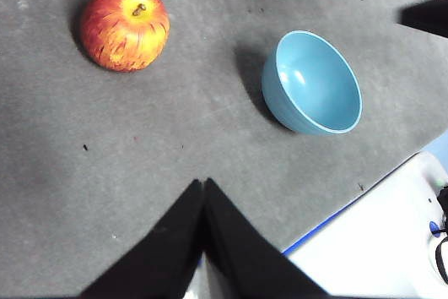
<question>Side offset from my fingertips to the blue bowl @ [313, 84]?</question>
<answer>Right 134 mm</answer>
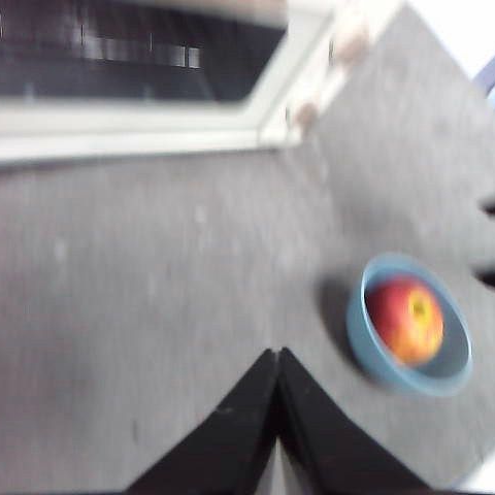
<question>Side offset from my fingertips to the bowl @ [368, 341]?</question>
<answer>Right 75 mm</answer>
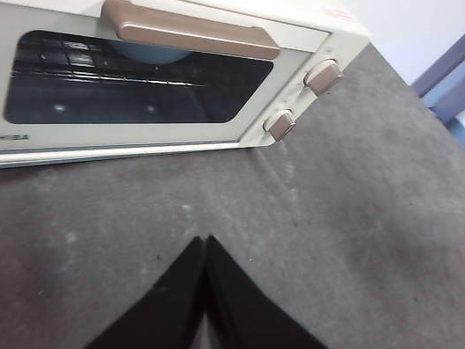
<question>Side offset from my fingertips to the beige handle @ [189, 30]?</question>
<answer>Left 11 mm</answer>
